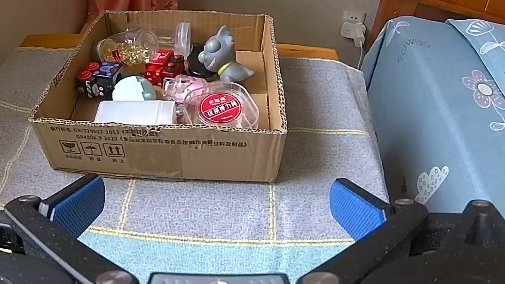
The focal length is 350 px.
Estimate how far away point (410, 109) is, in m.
0.776
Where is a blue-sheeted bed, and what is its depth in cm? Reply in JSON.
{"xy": [489, 114], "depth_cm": 62.5}
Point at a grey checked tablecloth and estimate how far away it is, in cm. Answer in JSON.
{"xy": [325, 152], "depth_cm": 40.2}
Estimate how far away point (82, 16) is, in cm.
94.5
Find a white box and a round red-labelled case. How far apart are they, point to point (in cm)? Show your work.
White box: pixel (134, 112), depth ≈ 35.9 cm
Round red-labelled case: pixel (226, 107), depth ≈ 36.9 cm
Difference across the image ≈ 9.6 cm
Depth difference = 36.9 - 35.9 = 1.0 cm
Total distance = sqrt(difference across the image^2 + depth difference^2) = sqrt(9.6^2 + 1.0^2) = 9.7 cm
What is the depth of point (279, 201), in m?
0.347
